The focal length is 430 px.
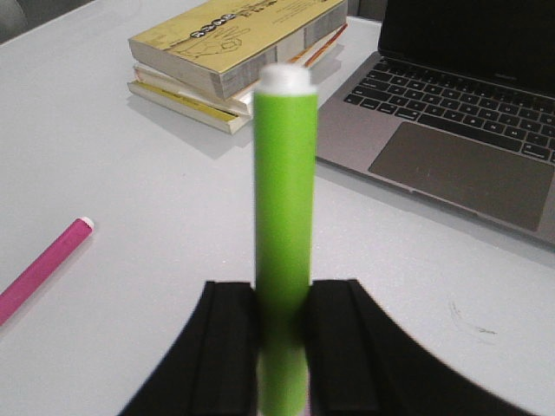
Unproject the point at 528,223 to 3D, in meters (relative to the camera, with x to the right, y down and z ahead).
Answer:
(0.194, 0.019, 0.330)

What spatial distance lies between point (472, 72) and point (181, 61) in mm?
317

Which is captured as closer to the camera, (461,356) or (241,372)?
(241,372)

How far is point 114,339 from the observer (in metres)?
0.290

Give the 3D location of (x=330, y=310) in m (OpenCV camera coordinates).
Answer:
(0.013, 0.026, 0.100)

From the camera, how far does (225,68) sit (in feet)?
1.297

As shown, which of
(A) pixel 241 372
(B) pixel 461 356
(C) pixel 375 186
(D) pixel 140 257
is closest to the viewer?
(A) pixel 241 372

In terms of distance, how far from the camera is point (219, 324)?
0.305 ft

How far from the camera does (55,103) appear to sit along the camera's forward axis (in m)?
0.494

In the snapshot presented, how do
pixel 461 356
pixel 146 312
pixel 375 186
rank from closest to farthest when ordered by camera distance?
pixel 461 356 → pixel 146 312 → pixel 375 186

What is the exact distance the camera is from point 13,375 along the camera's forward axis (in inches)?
10.83

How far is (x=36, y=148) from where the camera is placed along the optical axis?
17.23 inches

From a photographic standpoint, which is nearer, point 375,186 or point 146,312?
point 146,312

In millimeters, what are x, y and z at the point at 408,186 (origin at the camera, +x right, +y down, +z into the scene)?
(114, -10, 363)

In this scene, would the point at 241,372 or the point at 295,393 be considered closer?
the point at 241,372

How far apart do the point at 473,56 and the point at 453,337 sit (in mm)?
328

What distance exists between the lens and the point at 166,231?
0.352 m

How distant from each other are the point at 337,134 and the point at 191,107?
0.156m

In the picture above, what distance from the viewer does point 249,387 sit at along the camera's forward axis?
0.257 ft

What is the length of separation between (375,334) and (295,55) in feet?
1.382

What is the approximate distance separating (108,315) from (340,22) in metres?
0.404

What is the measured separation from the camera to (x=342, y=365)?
83 millimetres

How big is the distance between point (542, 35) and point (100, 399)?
0.497 metres
